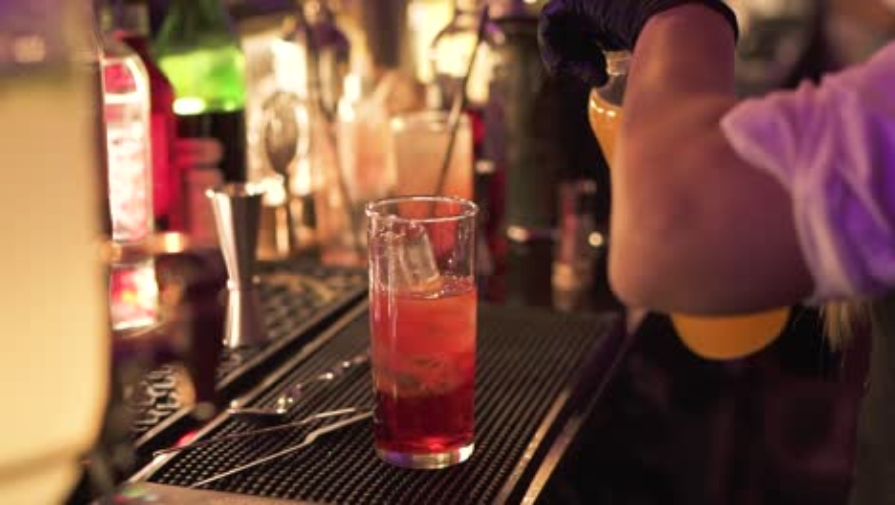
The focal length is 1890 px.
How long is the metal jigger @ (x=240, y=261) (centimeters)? I'd say 11.0 centimeters.
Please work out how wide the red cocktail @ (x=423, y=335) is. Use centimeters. 6.0 centimeters, roughly.
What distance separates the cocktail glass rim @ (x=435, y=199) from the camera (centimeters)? 112.8 centimeters from the camera.
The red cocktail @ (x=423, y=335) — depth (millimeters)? Roughly 1090 millimeters.
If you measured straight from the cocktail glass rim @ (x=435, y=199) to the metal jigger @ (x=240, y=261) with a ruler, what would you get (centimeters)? They're about 21.9 centimeters apart.
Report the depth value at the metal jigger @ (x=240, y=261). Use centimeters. Depth: 129.6 centimeters.
